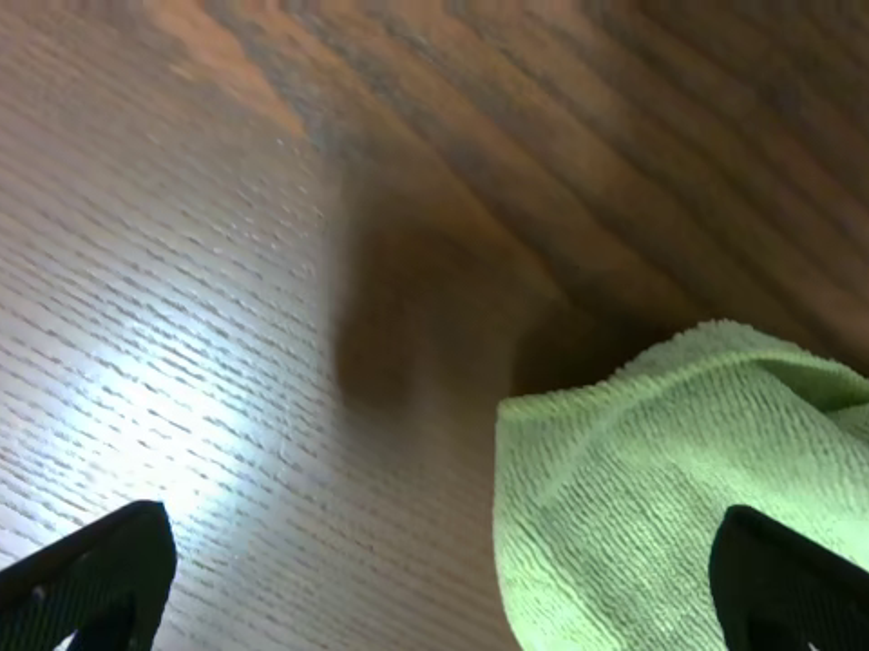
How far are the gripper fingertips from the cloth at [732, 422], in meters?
0.084
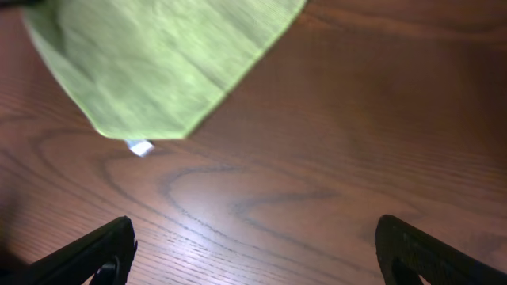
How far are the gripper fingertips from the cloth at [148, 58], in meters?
0.305
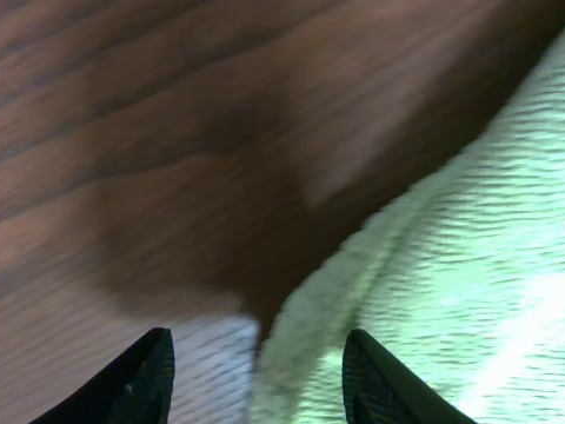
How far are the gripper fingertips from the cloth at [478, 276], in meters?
0.058
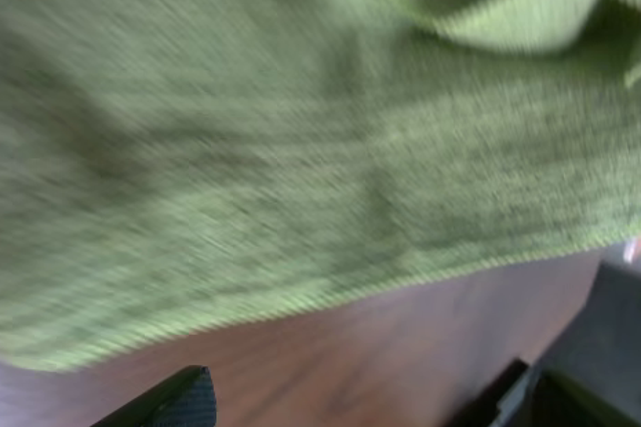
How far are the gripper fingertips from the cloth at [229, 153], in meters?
0.086
